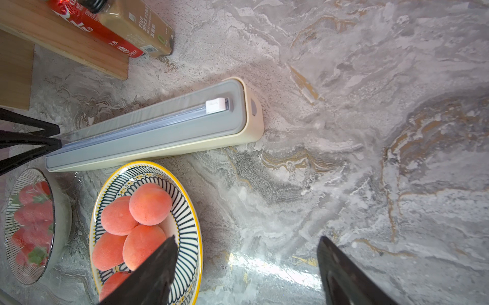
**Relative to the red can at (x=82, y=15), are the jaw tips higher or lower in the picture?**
lower

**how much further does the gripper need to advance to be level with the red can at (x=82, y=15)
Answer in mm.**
around 195 millimeters

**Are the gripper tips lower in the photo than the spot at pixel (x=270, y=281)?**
no

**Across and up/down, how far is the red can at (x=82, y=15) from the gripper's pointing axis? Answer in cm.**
left: 20.5 centimeters and up: 13.2 centimeters

